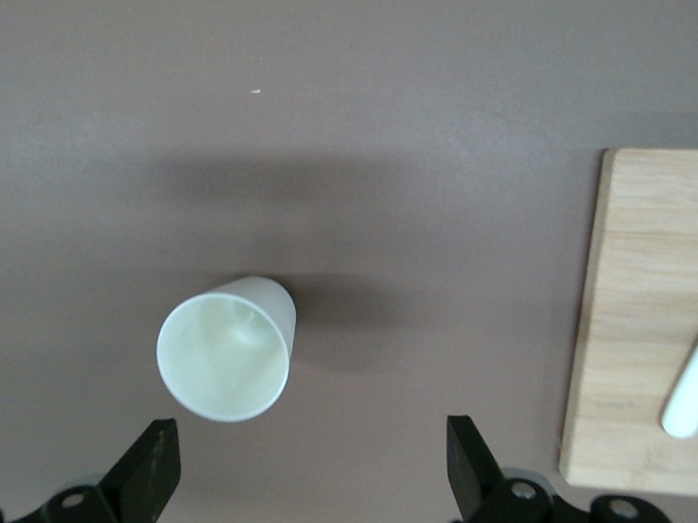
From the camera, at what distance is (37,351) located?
13.78 inches

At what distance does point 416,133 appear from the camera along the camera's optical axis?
29.9 centimetres

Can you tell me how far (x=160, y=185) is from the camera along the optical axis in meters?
0.317

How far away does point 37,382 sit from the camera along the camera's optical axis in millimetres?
356

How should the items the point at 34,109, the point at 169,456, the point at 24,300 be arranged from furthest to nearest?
the point at 24,300
the point at 34,109
the point at 169,456

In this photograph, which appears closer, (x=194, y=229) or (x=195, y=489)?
(x=194, y=229)

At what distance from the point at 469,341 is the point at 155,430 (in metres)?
0.237

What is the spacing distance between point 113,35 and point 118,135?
6.5cm

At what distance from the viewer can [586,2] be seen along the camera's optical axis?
278 mm

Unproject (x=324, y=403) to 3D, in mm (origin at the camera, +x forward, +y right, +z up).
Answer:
(342, -18, -107)

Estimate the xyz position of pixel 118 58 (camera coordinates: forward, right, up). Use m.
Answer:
(0.302, -0.156, 0.137)

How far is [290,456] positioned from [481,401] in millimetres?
152

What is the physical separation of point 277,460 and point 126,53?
1.034 feet

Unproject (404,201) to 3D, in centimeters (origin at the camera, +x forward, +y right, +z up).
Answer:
(30.8, 3.8, 4.1)

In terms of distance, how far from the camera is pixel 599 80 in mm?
286

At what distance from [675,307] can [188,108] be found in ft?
1.144

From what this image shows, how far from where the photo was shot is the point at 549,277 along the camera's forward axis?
312mm

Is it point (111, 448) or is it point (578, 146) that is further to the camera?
point (111, 448)

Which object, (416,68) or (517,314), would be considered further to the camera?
(517,314)

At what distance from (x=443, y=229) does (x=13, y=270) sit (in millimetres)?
321

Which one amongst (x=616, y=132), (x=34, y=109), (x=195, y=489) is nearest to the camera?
(x=616, y=132)

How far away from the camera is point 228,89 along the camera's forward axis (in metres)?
0.301

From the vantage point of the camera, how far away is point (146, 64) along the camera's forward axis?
0.301 metres
